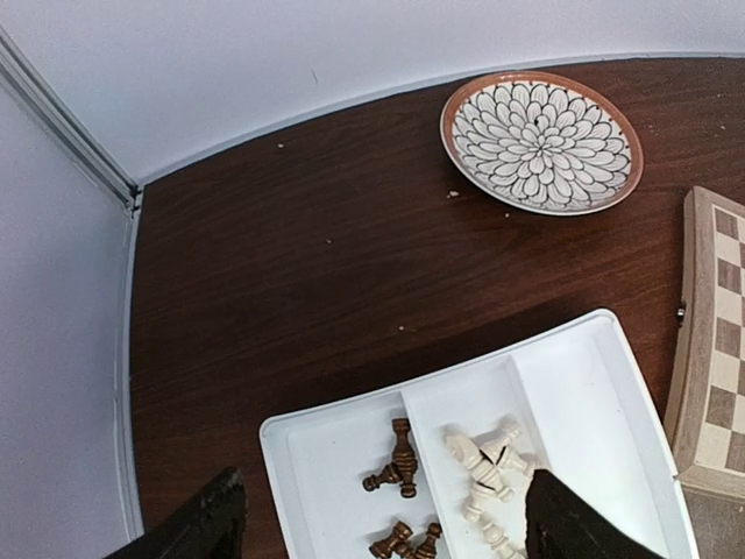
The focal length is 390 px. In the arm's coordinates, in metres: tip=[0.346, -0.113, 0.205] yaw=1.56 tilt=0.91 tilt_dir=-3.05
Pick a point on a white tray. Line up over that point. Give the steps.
White tray: at (570, 383)
Where the gripper would land: (421, 483)
Offset right in the picture ≈ 0.117 m
Offset up in the picture ≈ 0.066 m
Picture right, in the arm's axes = (cos(yaw), sin(yaw)) = (cos(1.56), sin(1.56)) = (0.011, 1.000)
Picture up, in the arm's axes = (-sin(yaw), cos(yaw)) = (-1.000, 0.011)
Move = offset right · picture right + offset up · picture up = 0.117 · (0.011, 1.000) + 0.066 · (-1.000, 0.011) = (-0.065, 0.118) m
New position = tip + move = (0.346, -0.113) + (-0.065, 0.118) = (0.281, 0.005) m
Distance to move = √((-0.065)² + 0.118²) = 0.135 m
Lined up already (within 0.02 m)? 0.135 ≥ 0.02, so no
